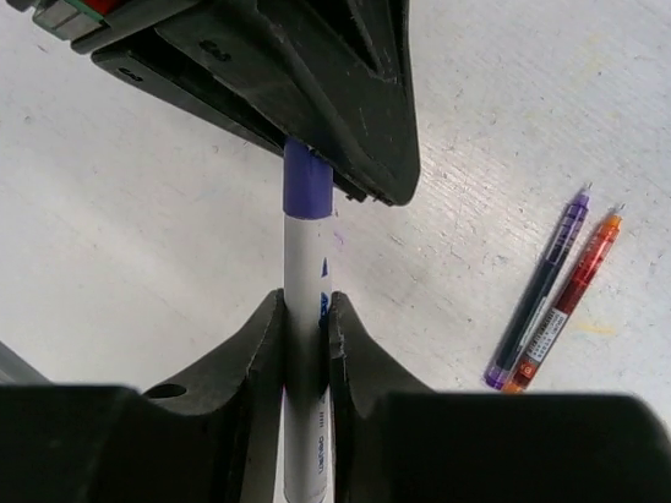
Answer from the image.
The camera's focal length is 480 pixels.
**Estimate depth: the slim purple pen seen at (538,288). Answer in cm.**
Around 26.4 centimetres.

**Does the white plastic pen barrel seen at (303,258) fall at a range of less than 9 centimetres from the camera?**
Nope

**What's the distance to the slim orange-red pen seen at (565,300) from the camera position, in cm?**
25.8 centimetres, roughly.

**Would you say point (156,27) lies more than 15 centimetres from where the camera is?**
Nope

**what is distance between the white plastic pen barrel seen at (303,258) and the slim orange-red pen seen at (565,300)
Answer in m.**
Around 0.190 metres, point to point.

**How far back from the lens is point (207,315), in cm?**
I'd say 29.2 centimetres.

